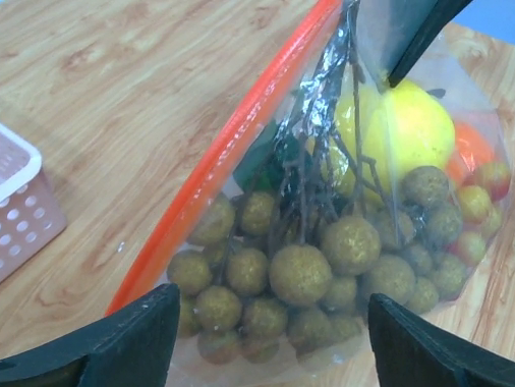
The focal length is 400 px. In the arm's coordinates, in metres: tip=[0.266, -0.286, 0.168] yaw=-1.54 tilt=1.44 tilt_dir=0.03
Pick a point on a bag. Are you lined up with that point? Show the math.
Bag: pixel (311, 211)
Spot straight below the gripper: (267, 336)
Offset right in the picture ≈ 0.016 m
Offset up in the picture ≈ 0.042 m
Picture right, in the arm's axes = (cos(yaw), sin(yaw)) = (cos(-1.54), sin(-1.54)) = (0.031, -1.000)
Picture up, in the arm's axes = (-sin(yaw), cos(yaw)) = (1.000, 0.031)
Move = offset right * picture right + offset up * picture up = 0.016 * (0.031, -1.000) + 0.042 * (1.000, 0.031) = (0.042, -0.015) m
Target = tip + move = (0.266, -0.286) + (0.042, -0.015) = (0.308, -0.301) m
Length of the move = sqrt(0.042^2 + (-0.015)^2) = 0.045 m
Lined up (within 0.02 m)? 0.045 >= 0.02, so no
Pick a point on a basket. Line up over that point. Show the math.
Basket: pixel (1, 213)
Spot straight below the gripper: (267, 336)
Offset right in the picture ≈ -0.178 m
Offset up in the picture ≈ 0.092 m
Picture right, in the arm's axes = (cos(yaw), sin(yaw)) = (cos(-1.54), sin(-1.54)) = (0.031, -1.000)
Picture up, in the arm's axes = (-sin(yaw), cos(yaw)) = (1.000, 0.031)
Move = offset right * picture right + offset up * picture up = -0.178 * (0.031, -1.000) + 0.092 * (1.000, 0.031) = (0.086, 0.181) m
Target = tip + move = (0.266, -0.286) + (0.086, 0.181) = (0.352, -0.105) m
Length of the move = sqrt(0.086^2 + 0.181^2) = 0.200 m
Lined up already (within 0.02 m)? 0.200 >= 0.02, so no
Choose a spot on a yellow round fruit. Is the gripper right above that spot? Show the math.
Yellow round fruit: pixel (406, 126)
Spot straight below the gripper: (267, 336)
Offset right in the picture ≈ 0.063 m
Offset up in the picture ≈ 0.089 m
Picture right, in the arm's axes = (cos(yaw), sin(yaw)) = (cos(-1.54), sin(-1.54)) = (0.031, -1.000)
Picture up, in the arm's axes = (-sin(yaw), cos(yaw)) = (1.000, 0.031)
Move = offset right * picture right + offset up * picture up = 0.063 * (0.031, -1.000) + 0.089 * (1.000, 0.031) = (0.091, -0.060) m
Target = tip + move = (0.266, -0.286) + (0.091, -0.060) = (0.357, -0.346) m
Length of the move = sqrt(0.091^2 + (-0.060)^2) = 0.109 m
Lined up (within 0.02 m)? 0.109 >= 0.02, so no
